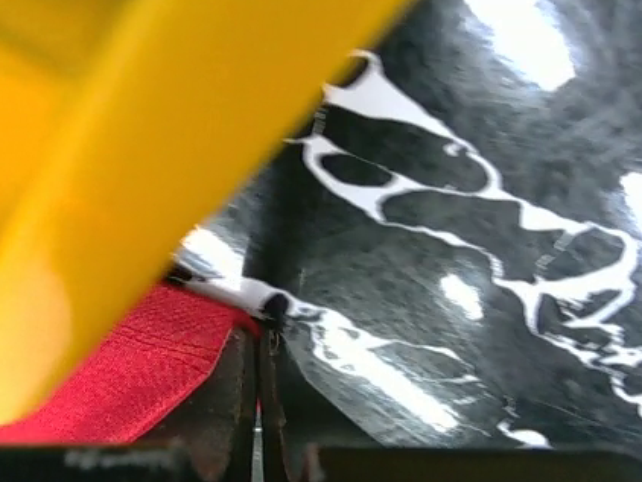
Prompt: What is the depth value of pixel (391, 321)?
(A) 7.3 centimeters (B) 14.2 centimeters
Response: B

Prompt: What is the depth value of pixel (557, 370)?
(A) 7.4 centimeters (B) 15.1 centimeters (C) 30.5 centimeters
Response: B

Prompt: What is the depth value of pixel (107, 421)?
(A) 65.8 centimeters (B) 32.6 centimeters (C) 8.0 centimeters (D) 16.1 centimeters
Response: D

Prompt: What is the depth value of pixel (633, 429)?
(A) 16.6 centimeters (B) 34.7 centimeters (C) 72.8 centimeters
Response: A

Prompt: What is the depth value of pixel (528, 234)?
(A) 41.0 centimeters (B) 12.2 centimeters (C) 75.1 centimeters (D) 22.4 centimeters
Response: B

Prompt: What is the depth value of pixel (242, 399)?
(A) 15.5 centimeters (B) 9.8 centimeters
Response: B

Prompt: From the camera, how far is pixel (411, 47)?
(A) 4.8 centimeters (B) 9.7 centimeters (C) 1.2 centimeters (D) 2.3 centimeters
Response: B

